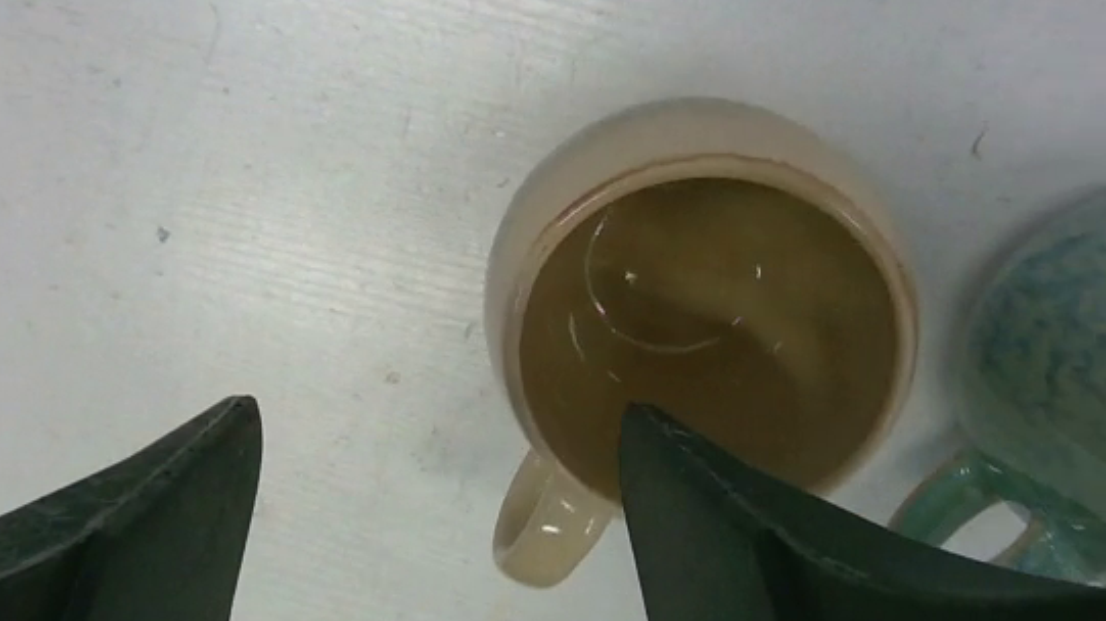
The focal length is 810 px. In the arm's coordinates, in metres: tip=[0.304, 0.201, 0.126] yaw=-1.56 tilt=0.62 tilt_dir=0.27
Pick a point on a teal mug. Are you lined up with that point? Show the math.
Teal mug: pixel (1033, 376)
Spot straight below the gripper: (508, 277)
Error right in the picture ~ 0.131 m
Error up in the picture ~ -0.005 m
Picture right, in the arm's axes = (cos(yaw), sin(yaw)) = (cos(-1.56), sin(-1.56)) = (0.011, -1.000)
Picture up, in the arm's axes = (-sin(yaw), cos(yaw)) = (1.000, 0.011)
Move = error right * picture right + error up * picture up = 0.131 * (0.011, -1.000) + (-0.005) * (1.000, 0.011) = (-0.004, -0.131) m
Target = tip + move = (0.304, 0.201) + (-0.004, -0.131) = (0.300, 0.070) m
Distance to move = sqrt((-0.004)**2 + (-0.131)**2) = 0.131 m
Lined up (within 0.02 m)? 0.131 >= 0.02, so no
